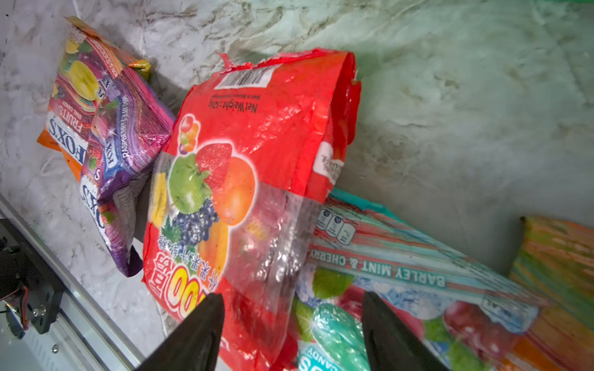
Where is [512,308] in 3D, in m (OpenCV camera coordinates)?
(0.104, 0.055, 0.099)

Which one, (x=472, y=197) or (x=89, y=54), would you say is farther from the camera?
(x=89, y=54)

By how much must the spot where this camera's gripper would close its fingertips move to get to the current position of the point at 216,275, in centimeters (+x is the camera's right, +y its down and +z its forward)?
(-4.2, -0.5, 1.8)

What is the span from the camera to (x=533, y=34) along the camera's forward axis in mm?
120

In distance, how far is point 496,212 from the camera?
12.3cm

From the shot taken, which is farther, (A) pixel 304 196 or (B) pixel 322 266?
(B) pixel 322 266

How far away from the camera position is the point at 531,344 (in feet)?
0.329

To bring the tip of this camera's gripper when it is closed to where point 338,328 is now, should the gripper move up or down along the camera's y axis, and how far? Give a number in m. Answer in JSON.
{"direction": "down", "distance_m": 0.028}

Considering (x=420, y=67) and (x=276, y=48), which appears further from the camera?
(x=276, y=48)

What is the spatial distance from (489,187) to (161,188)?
21.3cm

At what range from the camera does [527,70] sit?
0.120 m

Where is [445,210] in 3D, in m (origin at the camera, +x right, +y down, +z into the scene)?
(0.097, 0.015, 0.132)

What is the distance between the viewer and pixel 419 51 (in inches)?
5.53

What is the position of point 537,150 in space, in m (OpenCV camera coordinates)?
(0.138, -0.018, 0.117)

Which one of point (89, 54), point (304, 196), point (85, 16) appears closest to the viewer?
point (304, 196)

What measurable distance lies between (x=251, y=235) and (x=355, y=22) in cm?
16.2

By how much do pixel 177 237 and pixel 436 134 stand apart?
179mm

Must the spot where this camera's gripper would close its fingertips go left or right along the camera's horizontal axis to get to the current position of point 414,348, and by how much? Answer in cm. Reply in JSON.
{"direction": "right", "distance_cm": 3.6}

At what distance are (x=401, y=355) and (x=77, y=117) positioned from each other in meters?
0.356

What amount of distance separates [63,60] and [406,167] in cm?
38.5

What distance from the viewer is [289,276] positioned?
9.2 cm

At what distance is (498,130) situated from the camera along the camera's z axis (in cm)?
12.4

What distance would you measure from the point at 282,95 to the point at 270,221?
0.059m

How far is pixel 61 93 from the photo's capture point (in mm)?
247

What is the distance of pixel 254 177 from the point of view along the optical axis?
107mm

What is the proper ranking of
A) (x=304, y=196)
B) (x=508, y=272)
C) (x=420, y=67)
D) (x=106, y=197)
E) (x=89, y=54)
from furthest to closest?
(x=89, y=54) > (x=106, y=197) > (x=420, y=67) > (x=508, y=272) > (x=304, y=196)

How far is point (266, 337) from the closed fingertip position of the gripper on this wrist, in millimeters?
19
